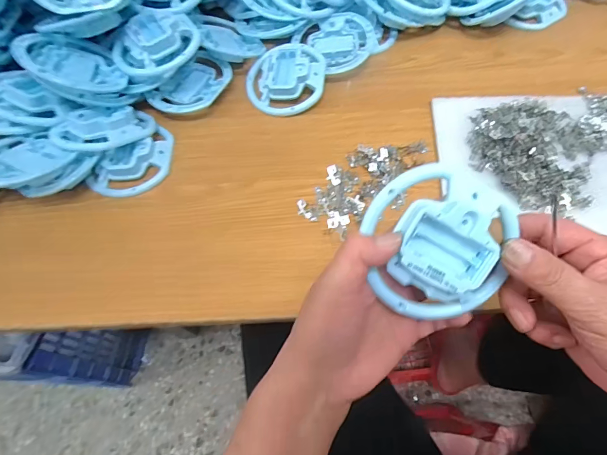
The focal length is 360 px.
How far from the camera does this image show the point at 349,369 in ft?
0.759

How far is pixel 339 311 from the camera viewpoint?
216 mm

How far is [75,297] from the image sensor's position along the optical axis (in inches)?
14.80

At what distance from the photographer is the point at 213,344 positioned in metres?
1.088

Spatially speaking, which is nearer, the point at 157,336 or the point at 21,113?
the point at 21,113

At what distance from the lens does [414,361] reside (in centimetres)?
97.8

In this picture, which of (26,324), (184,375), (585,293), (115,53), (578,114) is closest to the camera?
(585,293)

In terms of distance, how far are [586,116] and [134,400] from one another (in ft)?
3.943

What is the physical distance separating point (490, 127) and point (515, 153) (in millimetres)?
41

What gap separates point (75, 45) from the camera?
0.440 metres

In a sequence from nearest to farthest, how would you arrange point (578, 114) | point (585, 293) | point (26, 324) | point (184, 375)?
point (585, 293), point (26, 324), point (578, 114), point (184, 375)

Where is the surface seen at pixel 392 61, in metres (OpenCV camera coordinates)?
(0.120, -0.220, 0.479)

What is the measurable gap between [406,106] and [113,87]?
0.343 meters

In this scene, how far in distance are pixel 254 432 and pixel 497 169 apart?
0.333 metres

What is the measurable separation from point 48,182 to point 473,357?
28.87 inches

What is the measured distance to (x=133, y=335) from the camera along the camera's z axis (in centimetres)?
106.9

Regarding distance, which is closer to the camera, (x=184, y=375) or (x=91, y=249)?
(x=91, y=249)

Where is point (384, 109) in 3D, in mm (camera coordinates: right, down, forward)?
(103, -147, 450)

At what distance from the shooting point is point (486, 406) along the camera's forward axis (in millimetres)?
930

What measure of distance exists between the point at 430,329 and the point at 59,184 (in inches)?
15.17

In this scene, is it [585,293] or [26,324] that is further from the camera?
[26,324]

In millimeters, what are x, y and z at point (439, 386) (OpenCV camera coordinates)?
(309, 359, 783)

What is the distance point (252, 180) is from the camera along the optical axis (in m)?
0.404
